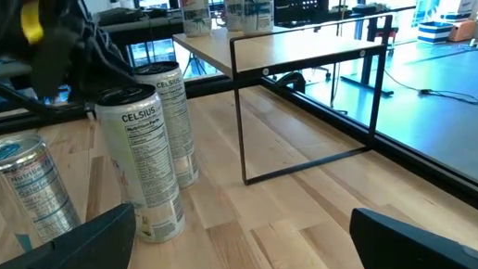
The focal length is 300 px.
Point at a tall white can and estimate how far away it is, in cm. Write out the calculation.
Position in the image: (202, 27)
Endpoints: (183, 19), (210, 16)
Size in pixels = sqrt((210 - 183)**2 + (19 - 16)**2) = 27 px
Actual size ~ 5.3 cm
Depth = focal length * actual size / size in pixels = 300 * 5.3 / 27 = 58.9 cm
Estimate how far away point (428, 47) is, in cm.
387.8
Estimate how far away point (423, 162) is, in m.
0.37
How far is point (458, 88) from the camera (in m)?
2.90
